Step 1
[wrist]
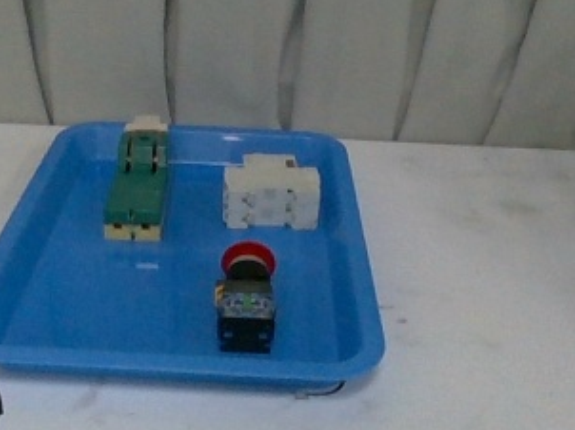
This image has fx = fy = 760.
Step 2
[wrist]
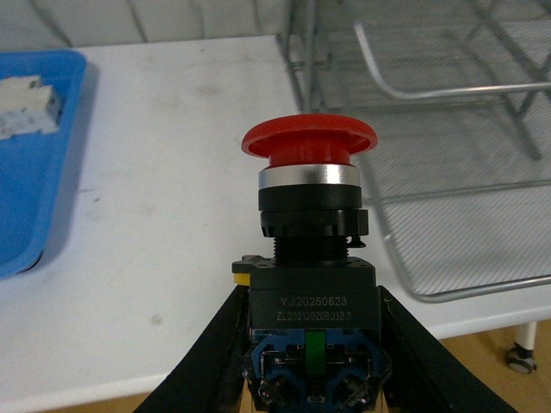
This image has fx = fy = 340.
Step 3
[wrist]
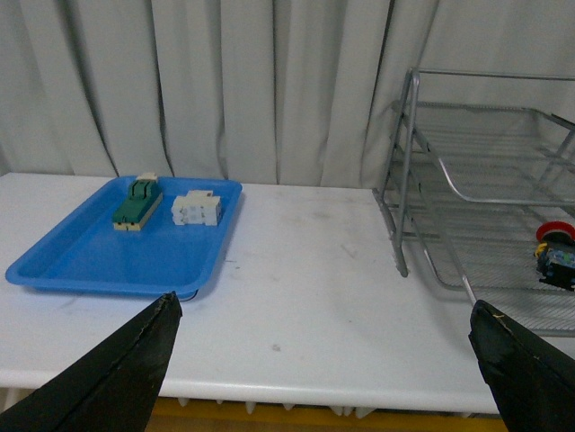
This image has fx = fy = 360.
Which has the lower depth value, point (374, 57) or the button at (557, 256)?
The button at (557, 256).
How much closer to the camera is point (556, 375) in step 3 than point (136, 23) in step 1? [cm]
60.3cm.
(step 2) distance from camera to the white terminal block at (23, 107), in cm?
39.2cm.
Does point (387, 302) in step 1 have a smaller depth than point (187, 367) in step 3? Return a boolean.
False
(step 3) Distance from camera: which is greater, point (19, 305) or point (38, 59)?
Point (38, 59).
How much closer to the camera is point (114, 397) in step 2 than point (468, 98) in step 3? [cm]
35.5cm.
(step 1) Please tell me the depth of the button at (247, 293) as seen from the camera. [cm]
48.5cm.
